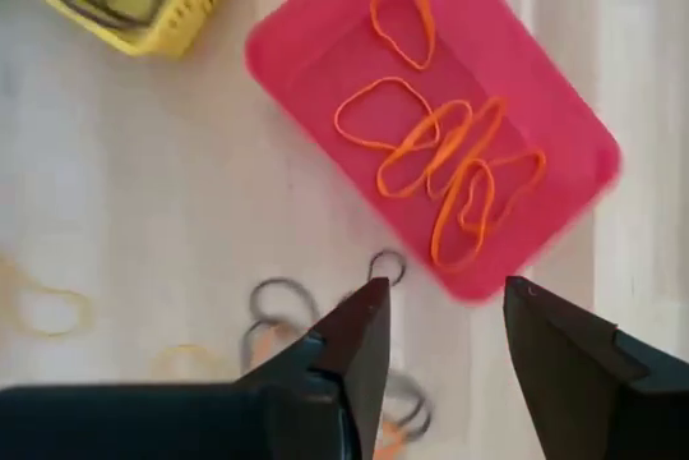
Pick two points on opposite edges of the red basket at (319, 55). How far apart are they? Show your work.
Actual size ≈ 13.8 cm
Opposite edges: (351, 181), (522, 26)
Size in the image = √((522 − 351)² + (181 − 26)²) = 231 px
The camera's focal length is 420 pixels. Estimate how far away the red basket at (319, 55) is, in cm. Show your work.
Distance from the camera = focal length × actual size ÷ size in the image = 420 × 13.8 ÷ 231 = 25.1 cm
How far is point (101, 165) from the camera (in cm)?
26.0
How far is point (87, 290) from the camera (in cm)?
26.2
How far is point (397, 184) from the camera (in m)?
0.281
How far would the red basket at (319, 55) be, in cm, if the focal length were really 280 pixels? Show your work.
Distance from the camera = focal length × actual size ÷ size in the image = 280 × 13.8 ÷ 231 = 16.7 cm
